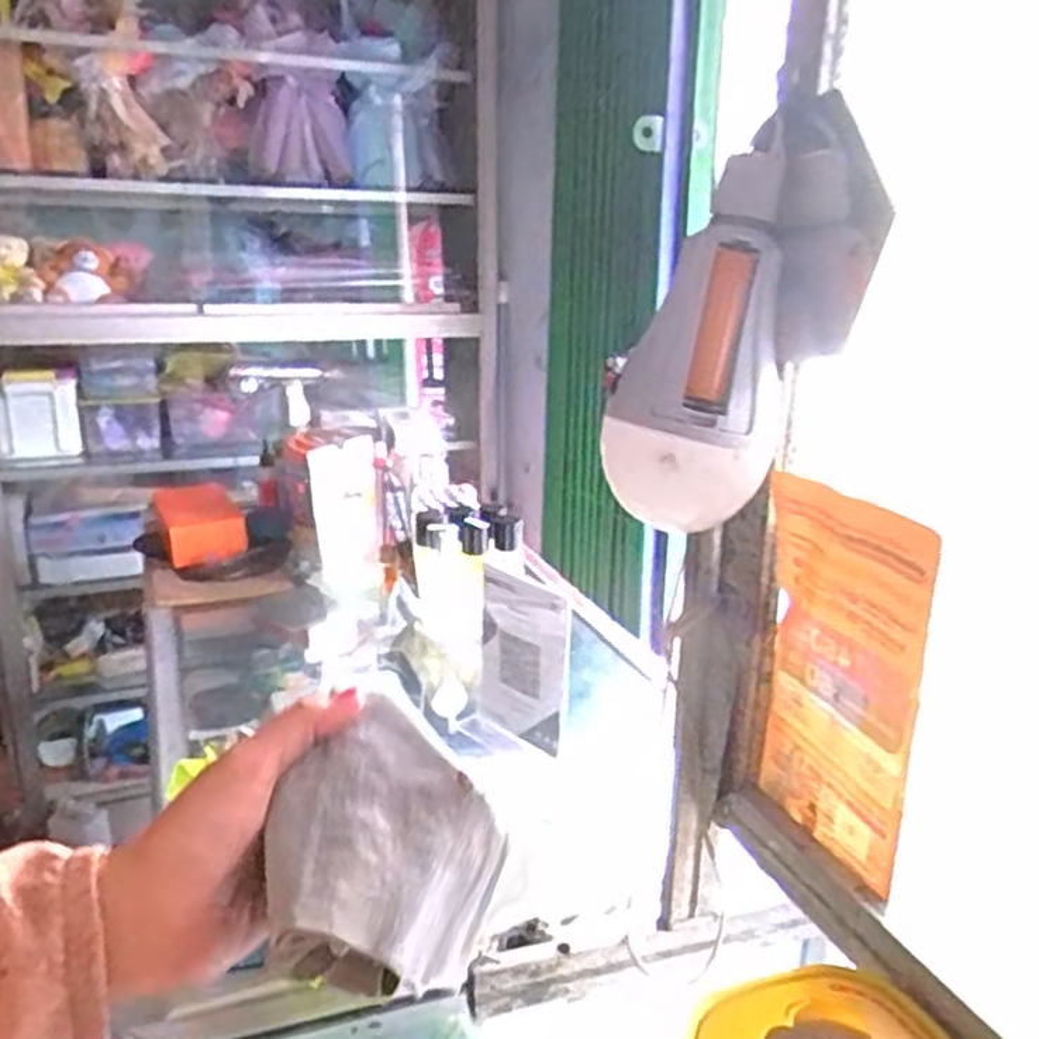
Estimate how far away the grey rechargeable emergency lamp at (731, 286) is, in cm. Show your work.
Endpoints: (855, 122), (622, 510)
Physical span ≈ 20.3 cm
Span in the image = √((855 − 622)² + (510 − 122)²) = 453 px
Focal length ≈ 920 px
Distance from the camera = focal length × physical span ÷ span in the image = 920 × 20.3 ÷ 453 = 41.2 cm
